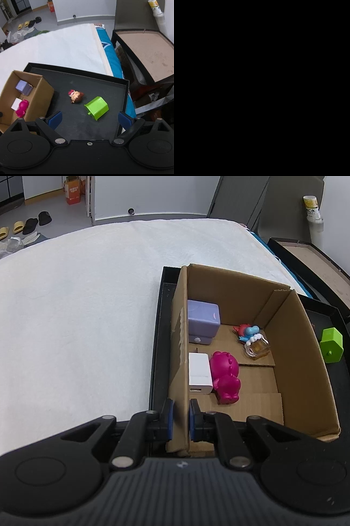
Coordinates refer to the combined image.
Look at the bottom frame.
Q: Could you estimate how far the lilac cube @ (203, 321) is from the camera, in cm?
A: 23.7 cm
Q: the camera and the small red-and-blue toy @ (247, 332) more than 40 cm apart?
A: no
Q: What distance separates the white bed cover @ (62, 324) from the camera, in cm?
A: 26.4 cm
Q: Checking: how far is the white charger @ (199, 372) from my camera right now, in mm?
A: 225 mm
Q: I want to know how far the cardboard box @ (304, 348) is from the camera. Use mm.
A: 206 mm
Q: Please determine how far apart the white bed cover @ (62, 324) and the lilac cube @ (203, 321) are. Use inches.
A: 8.0 in
